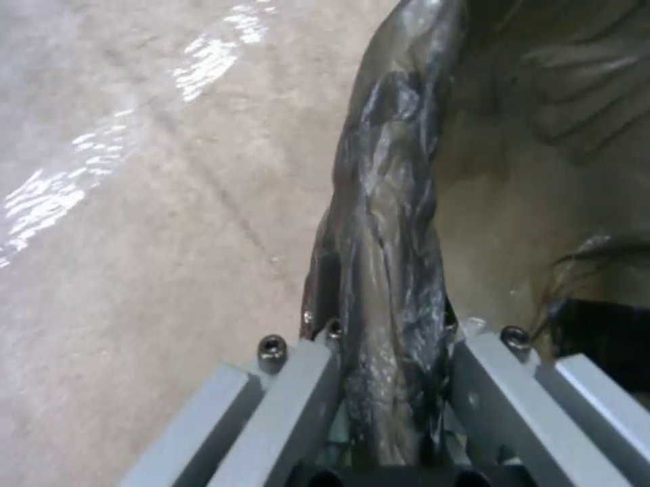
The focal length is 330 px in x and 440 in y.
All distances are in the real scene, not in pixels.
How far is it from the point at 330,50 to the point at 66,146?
28.4cm

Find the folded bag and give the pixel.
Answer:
[386, 223]

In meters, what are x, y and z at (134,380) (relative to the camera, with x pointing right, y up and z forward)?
(-0.157, -0.083, 0.272)

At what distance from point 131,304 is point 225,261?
8.4cm

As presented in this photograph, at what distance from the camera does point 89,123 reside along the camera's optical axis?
0.326m

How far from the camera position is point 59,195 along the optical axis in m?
0.306

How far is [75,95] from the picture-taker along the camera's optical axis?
13.05 inches

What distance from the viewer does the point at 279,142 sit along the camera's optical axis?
348 mm

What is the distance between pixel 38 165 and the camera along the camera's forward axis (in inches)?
12.22

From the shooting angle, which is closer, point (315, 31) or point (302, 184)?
point (302, 184)

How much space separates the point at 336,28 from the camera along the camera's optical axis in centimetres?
39.2

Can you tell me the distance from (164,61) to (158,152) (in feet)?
0.274

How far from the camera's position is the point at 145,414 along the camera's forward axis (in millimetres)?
266

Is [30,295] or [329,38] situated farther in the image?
[329,38]

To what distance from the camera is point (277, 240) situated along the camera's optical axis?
32.1cm

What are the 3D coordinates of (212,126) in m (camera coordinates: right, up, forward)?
(-0.116, 0.094, 0.342)

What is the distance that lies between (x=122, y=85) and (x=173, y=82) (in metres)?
0.050

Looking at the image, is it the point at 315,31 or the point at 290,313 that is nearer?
the point at 290,313
